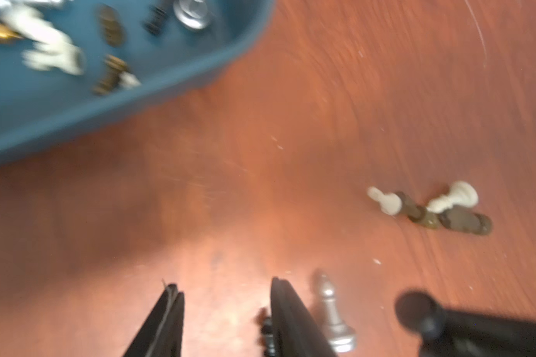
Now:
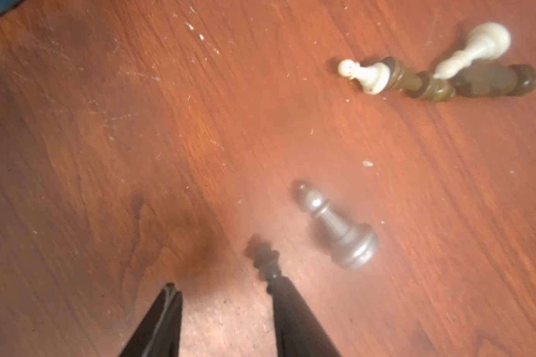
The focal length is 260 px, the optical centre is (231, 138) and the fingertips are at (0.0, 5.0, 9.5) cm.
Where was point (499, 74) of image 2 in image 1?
[469, 218]
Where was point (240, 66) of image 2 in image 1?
[302, 174]
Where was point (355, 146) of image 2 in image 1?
[370, 247]
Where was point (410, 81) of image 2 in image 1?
[412, 210]
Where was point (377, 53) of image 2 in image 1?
[393, 186]
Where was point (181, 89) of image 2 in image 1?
[261, 181]
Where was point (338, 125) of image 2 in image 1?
[361, 230]
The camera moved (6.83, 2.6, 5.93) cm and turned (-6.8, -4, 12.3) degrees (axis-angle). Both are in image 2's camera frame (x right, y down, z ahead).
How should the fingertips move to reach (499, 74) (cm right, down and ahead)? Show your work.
Match in image 1: (469, 218)
Lens distortion: small, but non-square pixels can throw off triangulation
Depth ≈ 14.3 cm
Right of the camera ≈ 14.9 cm
Down from the camera ≈ -3.4 cm
Offset = (right, down, depth) − fingertips = (14.9, -3.4, 14.3) − (0.0, 5.0, 9.5) = (14.9, -8.4, 4.8) cm
Would closing now pinch that exact spot? no
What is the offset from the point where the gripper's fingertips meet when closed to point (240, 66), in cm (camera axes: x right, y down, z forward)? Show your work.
Match in image 1: (302, 174)
Lens distortion: small
Corrected for the turn = (302, 174) rotated by (6.8, 4, -12.3) degrees = (324, 125)
Parallax in x = 324 − 240 = 84 px
Pixels from centre = 324 − 231 = 93 px
Depth = (focal length × move right − pixels from centre × move ahead) ÷ parallax = (260 × 6.83 − 93 × 5.93) ÷ 84 = (1775.8 − 551.49) ÷ 84 = 1224.31 ÷ 84 = 14.6 cm
Right of the camera ≈ 0.5 cm
Down from the camera ≈ -3.8 cm
Offset = (right, down, depth) − fingertips = (0.5, -3.8, 14.6) − (0.0, 5.0, 9.5) = (0.5, -8.8, 5.1) cm
Would closing now pinch that exact spot? no
